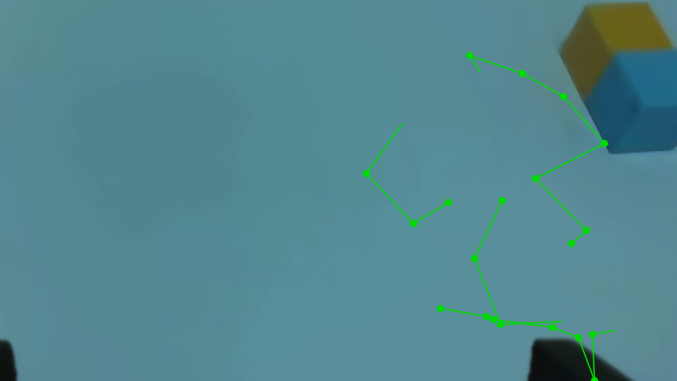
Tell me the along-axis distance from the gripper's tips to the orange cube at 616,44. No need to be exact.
0.28 m
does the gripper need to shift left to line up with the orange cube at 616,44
no
